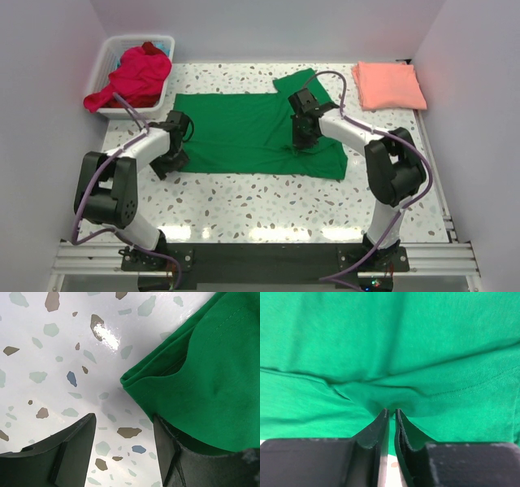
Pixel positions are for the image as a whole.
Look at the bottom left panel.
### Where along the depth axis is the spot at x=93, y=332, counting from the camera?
Approximately 13.3 cm.

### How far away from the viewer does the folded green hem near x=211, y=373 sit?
That's 13.1 cm.

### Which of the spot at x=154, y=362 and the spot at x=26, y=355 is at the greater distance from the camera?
The farther one is the spot at x=26, y=355.

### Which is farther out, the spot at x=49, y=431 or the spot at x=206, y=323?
The spot at x=49, y=431 is deeper.

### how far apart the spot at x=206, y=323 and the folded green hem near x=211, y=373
Somewhere around 4.1 cm.

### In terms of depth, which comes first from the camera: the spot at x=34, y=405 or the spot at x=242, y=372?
I'd say the spot at x=242, y=372.

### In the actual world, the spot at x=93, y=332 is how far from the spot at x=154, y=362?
Approximately 5.8 cm.

